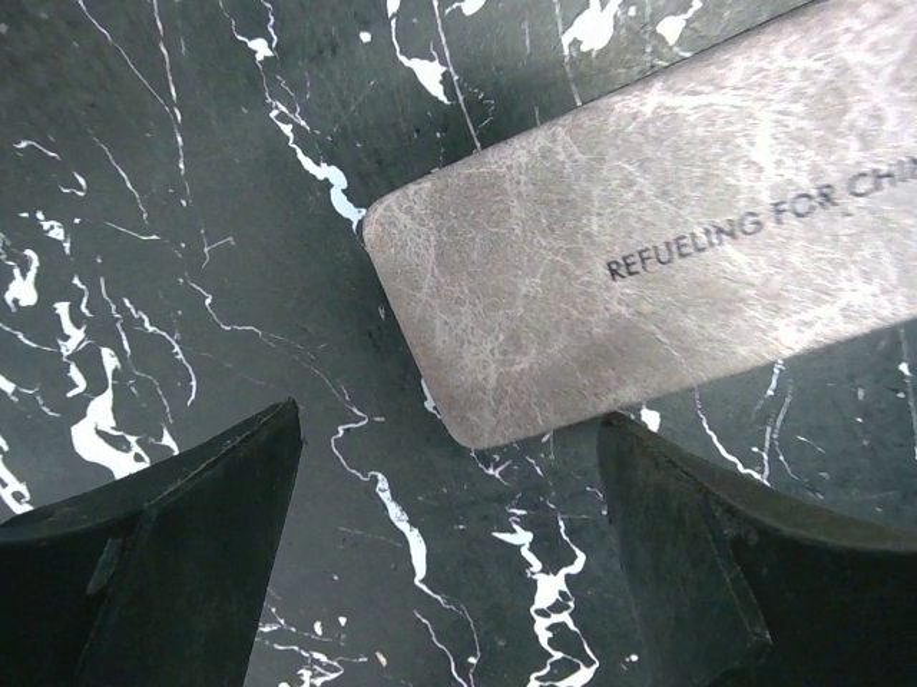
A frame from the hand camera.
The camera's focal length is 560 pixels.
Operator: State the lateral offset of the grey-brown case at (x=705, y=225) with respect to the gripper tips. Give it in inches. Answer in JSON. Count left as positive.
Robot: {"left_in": -2.1}
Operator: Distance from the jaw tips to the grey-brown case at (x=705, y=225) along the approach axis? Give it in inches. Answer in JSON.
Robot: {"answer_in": 0.4}
